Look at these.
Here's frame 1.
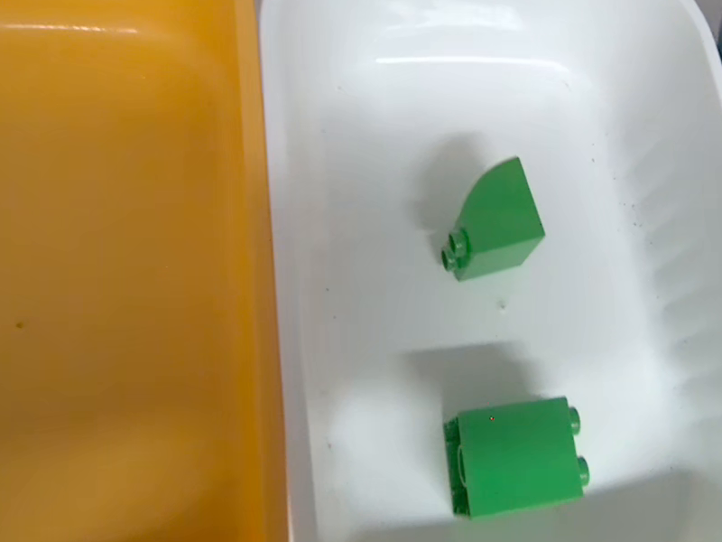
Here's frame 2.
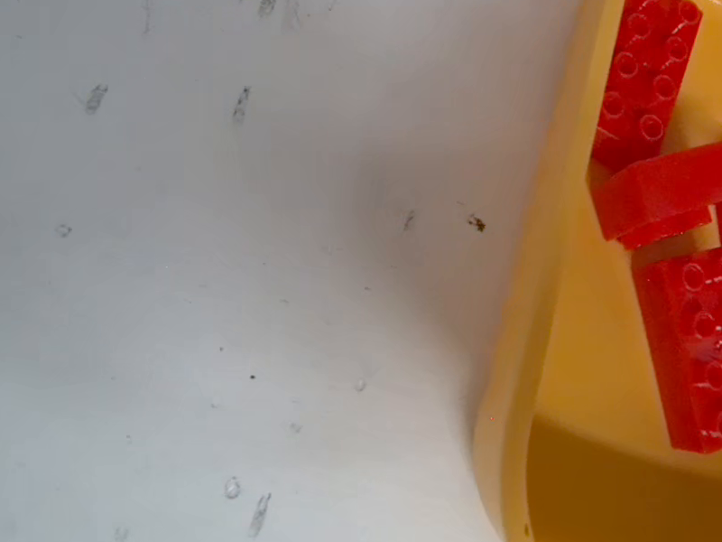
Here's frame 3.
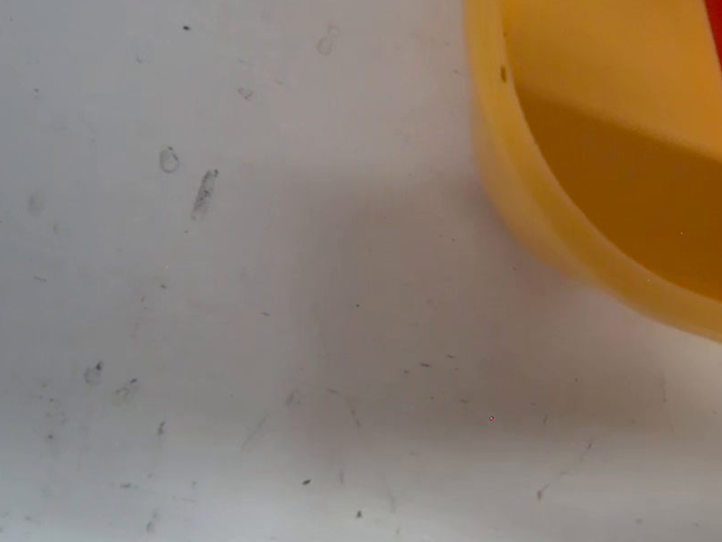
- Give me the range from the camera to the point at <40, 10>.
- Approx. 0.160 metres.
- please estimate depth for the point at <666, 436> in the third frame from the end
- Approx. 0.225 metres.
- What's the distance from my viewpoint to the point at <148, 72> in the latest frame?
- Approx. 0.159 metres.
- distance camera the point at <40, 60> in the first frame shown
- Approx. 0.258 metres.
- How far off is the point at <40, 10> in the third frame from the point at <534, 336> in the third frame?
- Approx. 0.137 metres.
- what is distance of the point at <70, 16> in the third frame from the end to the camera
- Approx. 0.256 metres.
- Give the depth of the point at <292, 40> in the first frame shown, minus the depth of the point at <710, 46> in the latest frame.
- 0.057 metres.
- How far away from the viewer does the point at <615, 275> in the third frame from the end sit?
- Approx. 0.245 metres.
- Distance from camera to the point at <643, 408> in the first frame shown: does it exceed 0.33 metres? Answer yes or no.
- No.
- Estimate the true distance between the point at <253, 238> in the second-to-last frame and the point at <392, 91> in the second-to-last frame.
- Approx. 0.066 metres.
